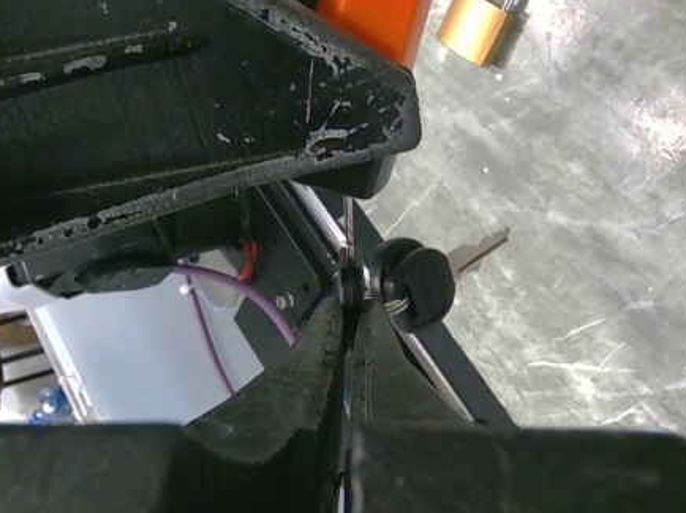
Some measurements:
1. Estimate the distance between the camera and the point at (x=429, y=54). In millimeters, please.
306
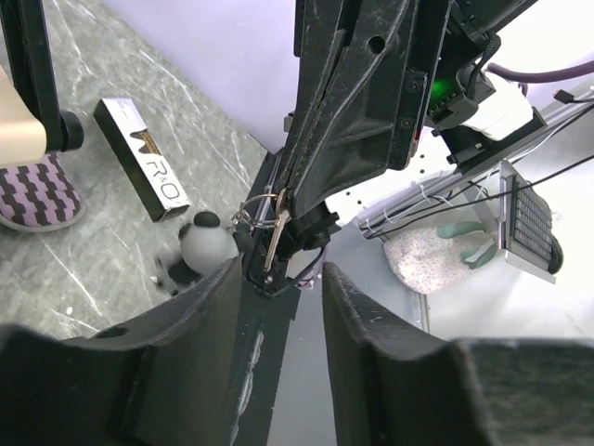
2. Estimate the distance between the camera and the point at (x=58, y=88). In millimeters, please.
505
